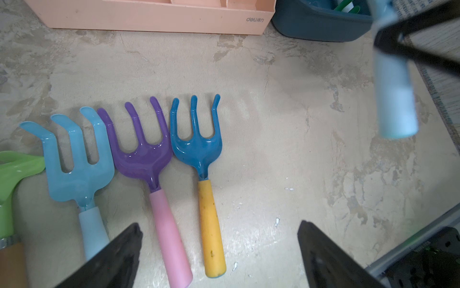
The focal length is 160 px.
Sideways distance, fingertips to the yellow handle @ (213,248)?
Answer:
Left: 1.1 cm
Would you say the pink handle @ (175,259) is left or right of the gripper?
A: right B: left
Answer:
B
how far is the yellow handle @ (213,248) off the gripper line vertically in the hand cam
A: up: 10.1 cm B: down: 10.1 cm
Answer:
B
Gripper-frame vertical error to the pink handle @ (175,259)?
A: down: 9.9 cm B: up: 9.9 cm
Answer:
A
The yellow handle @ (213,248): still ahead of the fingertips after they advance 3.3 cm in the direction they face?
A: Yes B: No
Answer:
A
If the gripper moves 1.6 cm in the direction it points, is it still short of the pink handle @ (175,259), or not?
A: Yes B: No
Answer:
A
